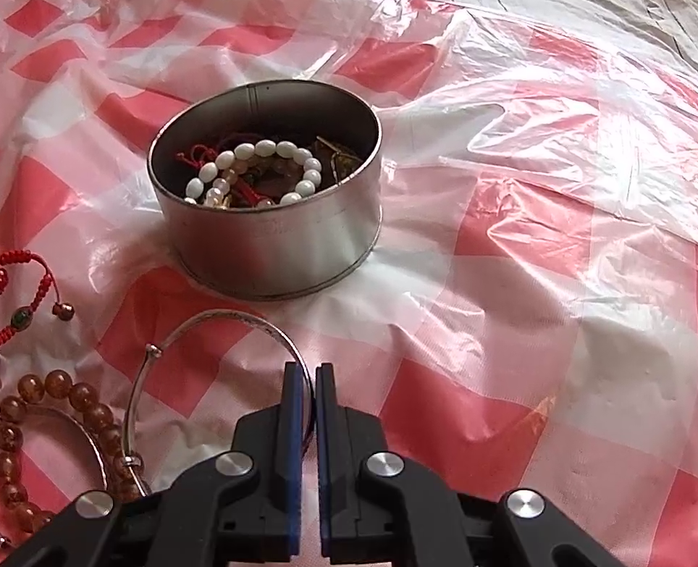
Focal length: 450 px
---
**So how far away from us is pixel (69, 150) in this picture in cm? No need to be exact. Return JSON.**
{"answer_cm": 20}

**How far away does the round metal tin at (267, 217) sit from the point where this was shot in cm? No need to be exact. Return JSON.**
{"answer_cm": 14}

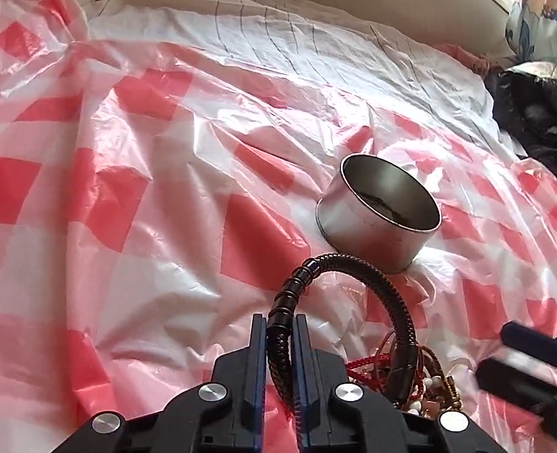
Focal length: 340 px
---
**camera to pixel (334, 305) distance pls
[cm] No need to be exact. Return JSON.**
{"answer_cm": 20}

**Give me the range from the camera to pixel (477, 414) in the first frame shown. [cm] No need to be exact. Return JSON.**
{"answer_cm": 13}

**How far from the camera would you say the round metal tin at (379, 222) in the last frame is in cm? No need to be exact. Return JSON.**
{"answer_cm": 24}

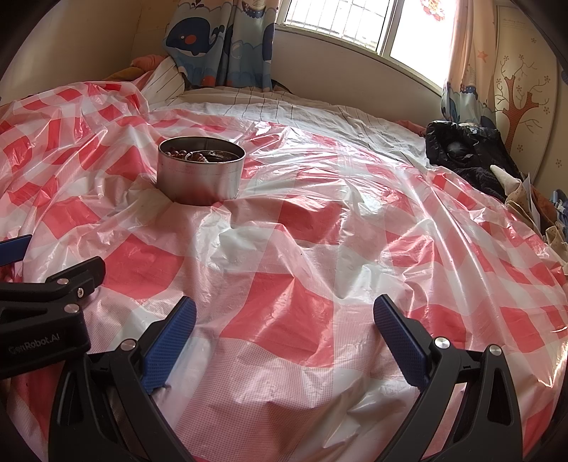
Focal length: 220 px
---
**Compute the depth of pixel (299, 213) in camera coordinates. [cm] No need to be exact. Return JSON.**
{"answer_cm": 20}

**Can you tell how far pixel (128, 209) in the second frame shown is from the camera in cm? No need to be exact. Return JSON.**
{"answer_cm": 19}

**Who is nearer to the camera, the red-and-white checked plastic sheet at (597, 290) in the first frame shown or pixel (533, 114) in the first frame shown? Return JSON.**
{"answer": "red-and-white checked plastic sheet at (597, 290) in the first frame shown"}

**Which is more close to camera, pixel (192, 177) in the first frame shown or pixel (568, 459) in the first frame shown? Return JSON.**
{"answer": "pixel (568, 459) in the first frame shown"}

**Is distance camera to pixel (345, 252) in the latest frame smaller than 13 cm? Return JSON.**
{"answer": false}

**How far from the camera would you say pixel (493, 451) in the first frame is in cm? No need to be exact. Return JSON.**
{"answer_cm": 13}

